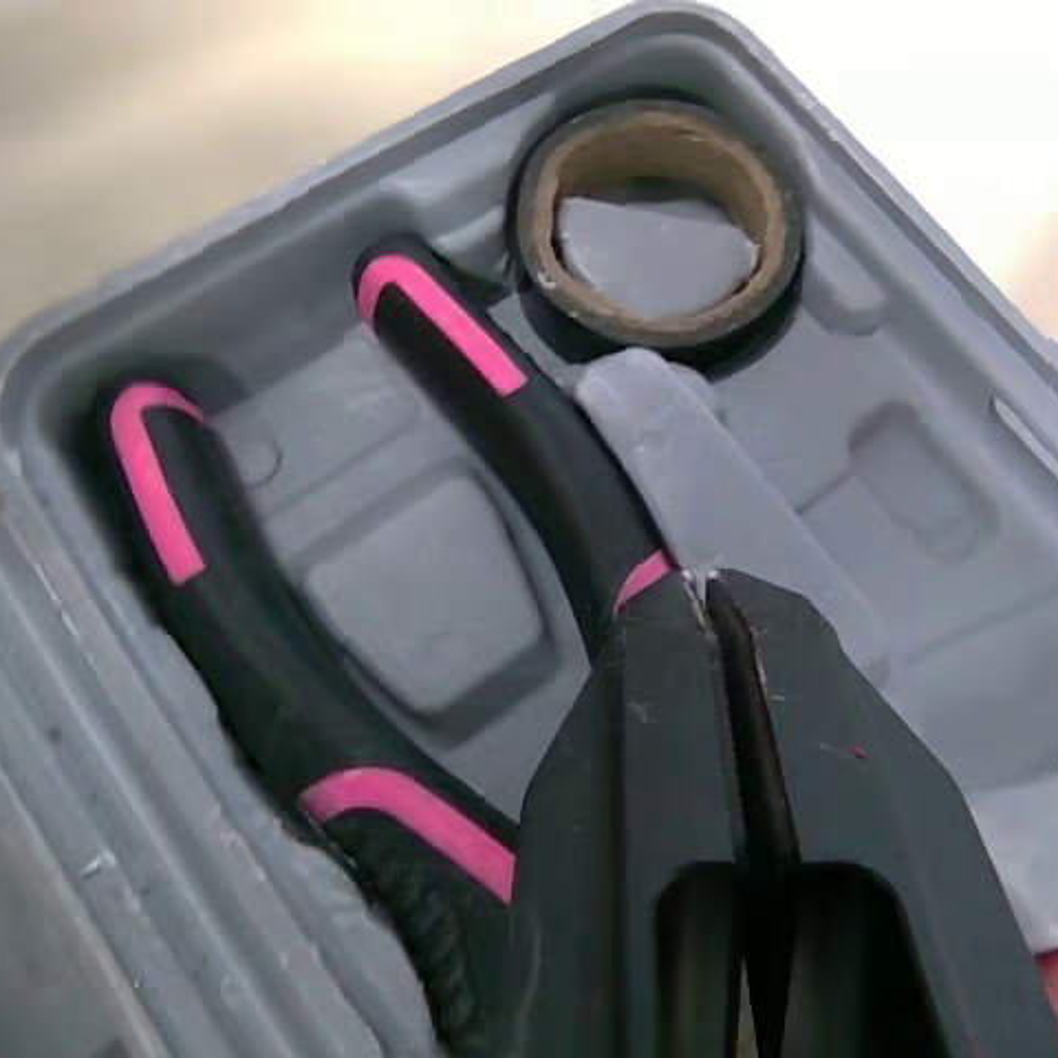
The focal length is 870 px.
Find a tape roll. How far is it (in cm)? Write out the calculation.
Position in the image: (660, 329)
Opposite edges: (558, 132), (748, 322)
Apparent span = √((748 − 558)² + (322 − 132)²) = 269 px
True span ≈ 3.8 cm
Distance = focal length × true span ÷ apparent span = 870 × 3.8 ÷ 269 = 12.3 cm
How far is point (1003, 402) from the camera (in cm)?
11.7
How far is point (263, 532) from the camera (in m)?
0.11
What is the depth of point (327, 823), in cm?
9.0
